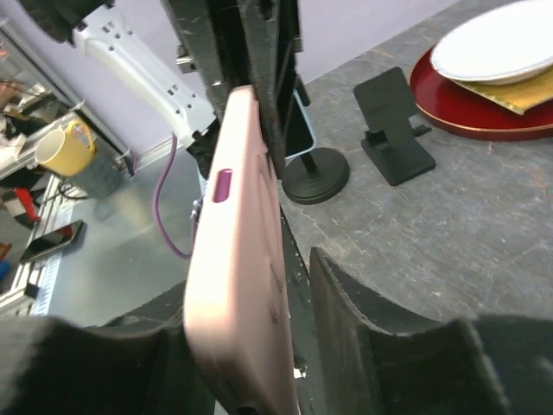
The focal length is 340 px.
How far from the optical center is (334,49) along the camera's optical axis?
0.785m

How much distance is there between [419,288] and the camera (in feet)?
1.252

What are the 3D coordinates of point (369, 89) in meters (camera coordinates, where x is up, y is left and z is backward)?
(0.156, -0.124, -0.441)

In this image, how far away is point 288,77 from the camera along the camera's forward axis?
0.678 ft

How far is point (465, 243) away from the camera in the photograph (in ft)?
1.285

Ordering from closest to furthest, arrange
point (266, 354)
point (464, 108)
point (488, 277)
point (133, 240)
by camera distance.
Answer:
1. point (266, 354)
2. point (488, 277)
3. point (464, 108)
4. point (133, 240)

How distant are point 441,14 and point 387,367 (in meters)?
0.857

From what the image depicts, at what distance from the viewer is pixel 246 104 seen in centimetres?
14.9

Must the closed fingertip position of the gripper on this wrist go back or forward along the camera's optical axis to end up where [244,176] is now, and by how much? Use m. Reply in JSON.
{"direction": "back", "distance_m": 0.045}

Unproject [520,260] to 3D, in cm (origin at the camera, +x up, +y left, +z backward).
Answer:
(-5.6, -26.3, -35.7)

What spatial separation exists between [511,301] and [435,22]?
61.2 centimetres

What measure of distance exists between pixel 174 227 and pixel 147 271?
0.090 meters

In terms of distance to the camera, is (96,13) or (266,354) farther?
(96,13)

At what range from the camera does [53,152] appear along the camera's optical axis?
2.274 feet

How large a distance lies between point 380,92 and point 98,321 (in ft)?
1.808

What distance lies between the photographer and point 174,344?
0.199ft

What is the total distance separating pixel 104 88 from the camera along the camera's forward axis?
71.5 cm

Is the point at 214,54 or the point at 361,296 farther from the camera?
the point at 214,54

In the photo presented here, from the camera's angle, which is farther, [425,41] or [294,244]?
[425,41]

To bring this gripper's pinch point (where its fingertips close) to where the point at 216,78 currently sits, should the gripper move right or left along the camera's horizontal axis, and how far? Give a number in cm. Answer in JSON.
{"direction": "left", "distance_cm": 2.6}

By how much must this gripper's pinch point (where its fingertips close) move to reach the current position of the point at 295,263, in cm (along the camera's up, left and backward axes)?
(-5.5, -3.1, -31.9)

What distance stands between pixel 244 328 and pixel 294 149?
38.8 cm

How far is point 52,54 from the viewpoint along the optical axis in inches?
25.50

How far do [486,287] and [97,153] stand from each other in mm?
758

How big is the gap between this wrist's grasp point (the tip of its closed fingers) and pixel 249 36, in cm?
10.0

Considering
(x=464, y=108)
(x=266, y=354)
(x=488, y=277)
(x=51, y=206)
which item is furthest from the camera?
(x=51, y=206)

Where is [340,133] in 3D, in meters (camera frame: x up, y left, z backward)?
(0.133, -0.115, -0.600)
